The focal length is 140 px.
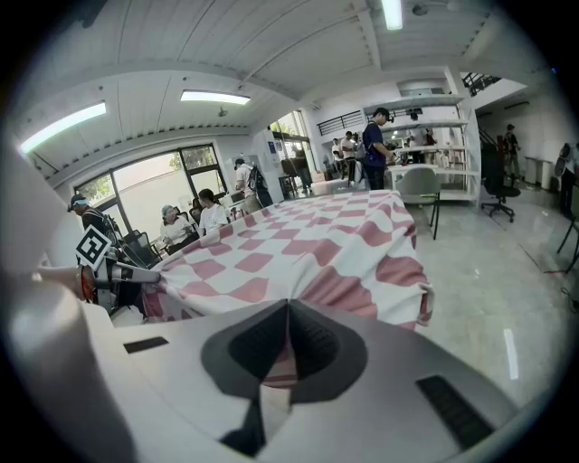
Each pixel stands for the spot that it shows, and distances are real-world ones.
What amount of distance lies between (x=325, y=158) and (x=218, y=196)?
19.478ft

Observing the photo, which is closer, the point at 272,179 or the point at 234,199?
the point at 234,199

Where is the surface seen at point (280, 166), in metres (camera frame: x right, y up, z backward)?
(-0.429, 2.603, -4.977)

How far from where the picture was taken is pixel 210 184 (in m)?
3.293

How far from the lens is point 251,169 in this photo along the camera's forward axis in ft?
7.145

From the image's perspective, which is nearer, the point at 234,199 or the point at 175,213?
the point at 175,213

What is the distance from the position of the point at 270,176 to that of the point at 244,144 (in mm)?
1359

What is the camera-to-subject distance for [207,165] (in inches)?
122.69

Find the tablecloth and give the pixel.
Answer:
(317,245)

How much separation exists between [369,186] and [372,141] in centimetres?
64.6

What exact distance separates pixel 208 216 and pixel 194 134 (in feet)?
8.209

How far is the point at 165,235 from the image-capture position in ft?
5.278

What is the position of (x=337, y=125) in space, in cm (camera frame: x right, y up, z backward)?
(241.5, 569.7, -583.4)

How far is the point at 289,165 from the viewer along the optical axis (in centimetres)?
496.2

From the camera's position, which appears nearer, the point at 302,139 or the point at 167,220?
the point at 167,220

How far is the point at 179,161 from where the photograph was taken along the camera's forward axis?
254.2cm

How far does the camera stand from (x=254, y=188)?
7.133 ft

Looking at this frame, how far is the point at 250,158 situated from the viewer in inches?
132.55
